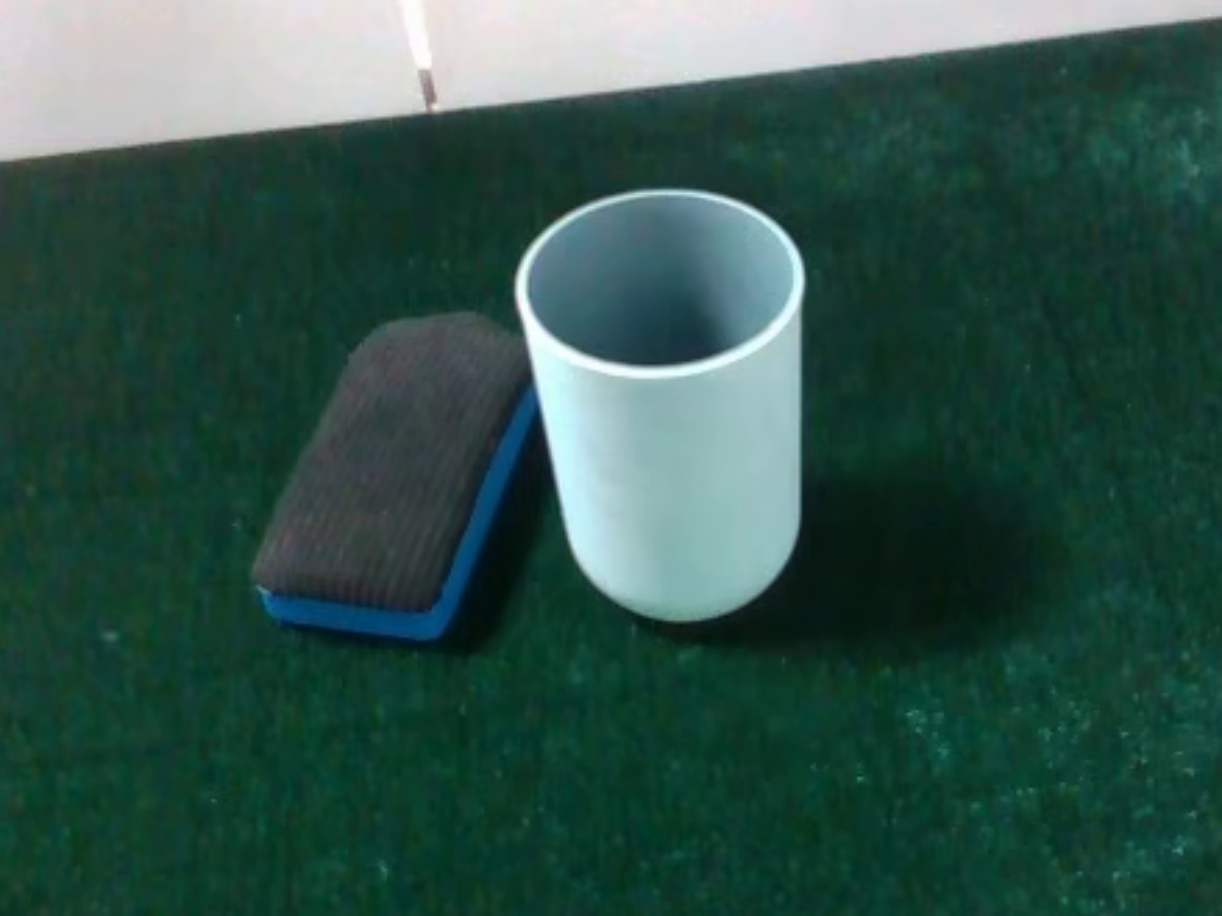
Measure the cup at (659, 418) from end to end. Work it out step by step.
Actual size ≈ 11.6 cm
Edge pixels: (659, 190), (659, 619)
Size in the image = 619 - 190 = 429 px
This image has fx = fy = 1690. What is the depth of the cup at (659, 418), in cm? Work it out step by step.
Depth = focal length · actual size / size in the image = 1690 · 11.6 / 429 = 45.7 cm
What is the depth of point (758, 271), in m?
0.45
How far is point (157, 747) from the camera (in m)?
0.46
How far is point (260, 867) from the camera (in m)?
0.44
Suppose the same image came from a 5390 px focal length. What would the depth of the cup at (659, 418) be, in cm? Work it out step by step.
Depth = focal length · actual size / size in the image = 5390 · 11.6 / 429 = 145.7 cm
